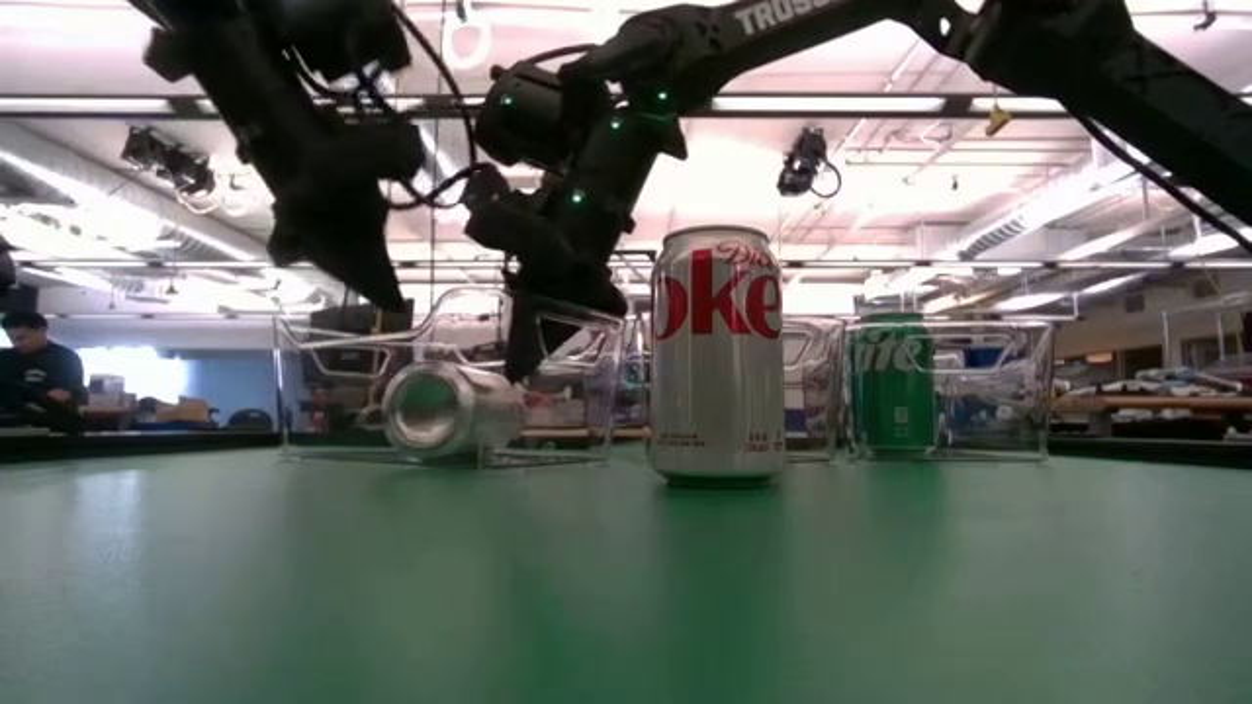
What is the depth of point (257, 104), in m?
0.404
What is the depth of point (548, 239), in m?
0.373
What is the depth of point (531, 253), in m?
0.372
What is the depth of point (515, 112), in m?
0.463
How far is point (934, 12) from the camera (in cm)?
46.5
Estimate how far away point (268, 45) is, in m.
0.412
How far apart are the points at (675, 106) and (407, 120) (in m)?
0.197
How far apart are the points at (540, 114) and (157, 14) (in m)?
0.262
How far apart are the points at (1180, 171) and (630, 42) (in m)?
0.367
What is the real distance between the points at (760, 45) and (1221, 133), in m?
0.283
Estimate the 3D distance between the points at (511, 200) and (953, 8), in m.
0.353
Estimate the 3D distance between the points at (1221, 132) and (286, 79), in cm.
57.8
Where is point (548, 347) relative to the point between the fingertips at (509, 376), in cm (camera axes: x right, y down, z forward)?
2.8, -2.1, 0.1
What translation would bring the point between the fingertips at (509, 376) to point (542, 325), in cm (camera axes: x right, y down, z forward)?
2.7, -3.6, -1.9
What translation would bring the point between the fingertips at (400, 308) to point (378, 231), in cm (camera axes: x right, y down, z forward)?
-0.8, -5.1, -2.1
